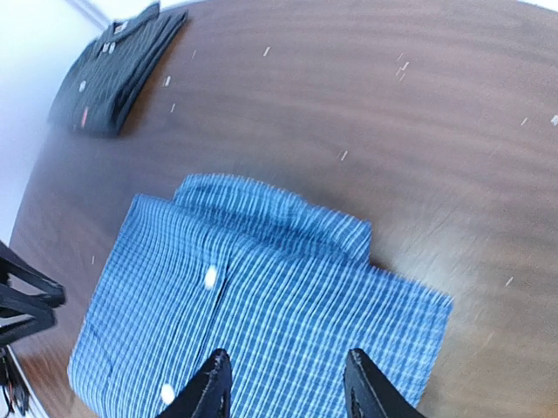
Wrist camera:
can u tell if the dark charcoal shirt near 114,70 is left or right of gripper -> left
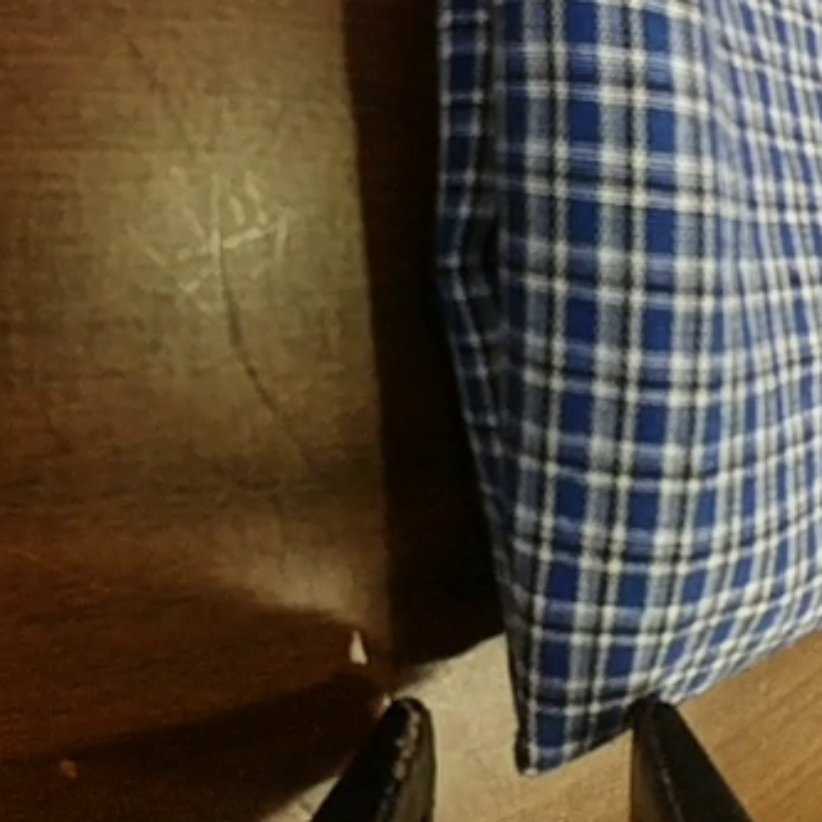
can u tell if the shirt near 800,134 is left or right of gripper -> right
